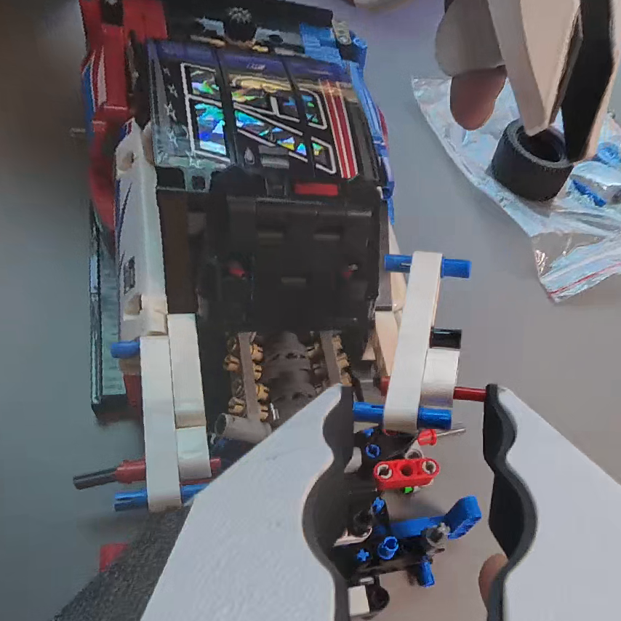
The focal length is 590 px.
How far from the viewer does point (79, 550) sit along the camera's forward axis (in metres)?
0.189

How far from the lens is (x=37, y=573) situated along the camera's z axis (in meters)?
0.183

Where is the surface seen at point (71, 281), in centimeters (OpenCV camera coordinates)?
(-8.9, -0.6, 25.8)

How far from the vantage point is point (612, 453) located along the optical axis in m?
0.234

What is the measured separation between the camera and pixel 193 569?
0.266 ft

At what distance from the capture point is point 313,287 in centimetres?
18.7

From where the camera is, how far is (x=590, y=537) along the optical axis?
7.6 centimetres

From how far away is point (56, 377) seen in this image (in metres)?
0.230

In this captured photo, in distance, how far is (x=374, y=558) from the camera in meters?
0.179

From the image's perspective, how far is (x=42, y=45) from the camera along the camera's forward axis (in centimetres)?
34.9
